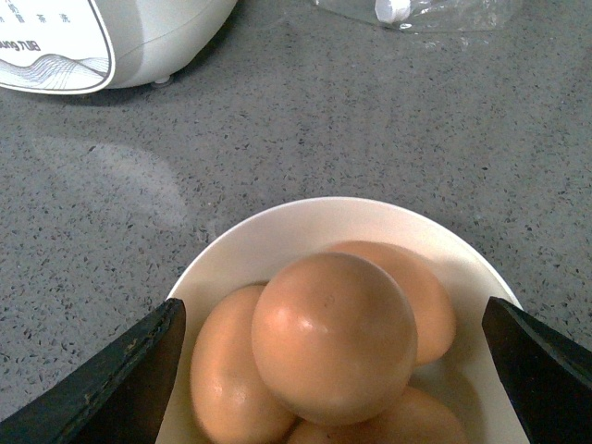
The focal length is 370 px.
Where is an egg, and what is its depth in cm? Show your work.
Position in the image: (334, 332)
Edges: (334, 252), (334, 424)
Size in pixels = 424 - 252 = 172 px
Real size ≈ 3.9 cm
Distance = focal length * real size / size in pixels = 370 * 3.9 / 172 = 8.4 cm
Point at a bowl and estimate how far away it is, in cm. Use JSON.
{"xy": [292, 230], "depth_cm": 14.3}
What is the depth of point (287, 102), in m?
0.26
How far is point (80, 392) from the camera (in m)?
0.06
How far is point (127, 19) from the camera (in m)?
0.22
